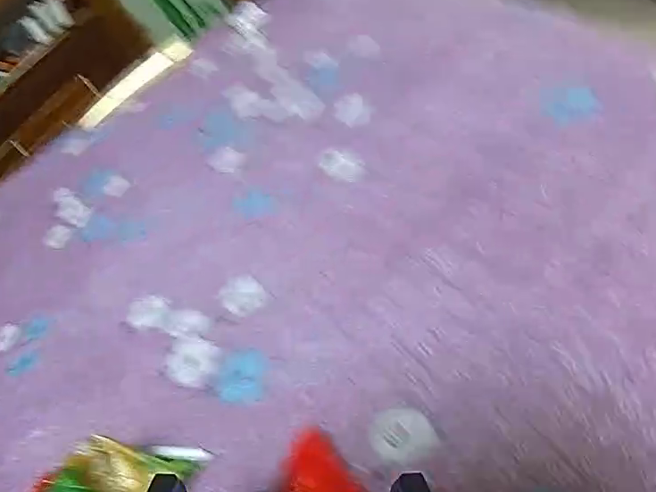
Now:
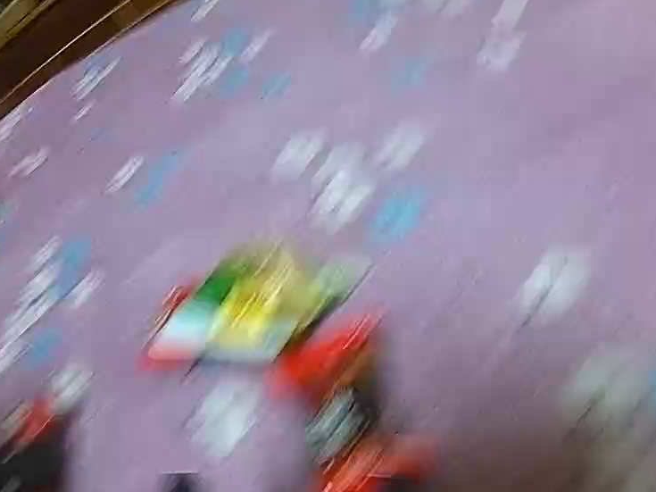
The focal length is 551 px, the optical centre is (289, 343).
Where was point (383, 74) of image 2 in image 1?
[233, 204]
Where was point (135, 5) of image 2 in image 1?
[26, 140]
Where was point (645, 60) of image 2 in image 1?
[500, 134]
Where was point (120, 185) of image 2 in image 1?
[1, 352]
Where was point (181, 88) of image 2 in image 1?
[53, 239]
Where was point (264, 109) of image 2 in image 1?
[125, 257]
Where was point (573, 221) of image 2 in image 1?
[429, 347]
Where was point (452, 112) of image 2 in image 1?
[300, 238]
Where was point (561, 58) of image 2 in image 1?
[410, 153]
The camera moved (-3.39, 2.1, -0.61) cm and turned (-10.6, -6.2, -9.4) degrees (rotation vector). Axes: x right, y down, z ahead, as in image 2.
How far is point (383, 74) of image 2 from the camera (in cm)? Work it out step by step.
Match in image 1: (233, 204)
Lens distortion: too large to triangulate
Depth ≈ 26.9 cm
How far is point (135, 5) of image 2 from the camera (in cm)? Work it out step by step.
Match in image 1: (26, 140)
Lens distortion: too large to triangulate
Depth ≈ 97.6 cm
